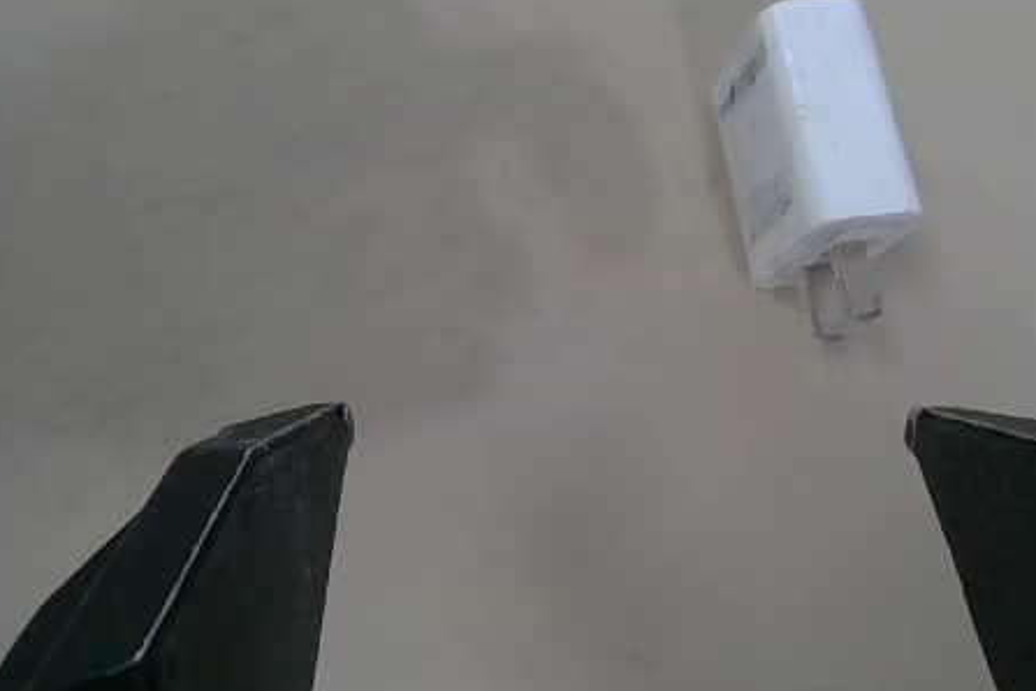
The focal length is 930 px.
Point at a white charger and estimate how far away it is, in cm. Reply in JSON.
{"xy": [819, 140], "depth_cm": 16.4}
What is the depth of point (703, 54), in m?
0.210
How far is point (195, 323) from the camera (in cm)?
17.4
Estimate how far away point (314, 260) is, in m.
0.181
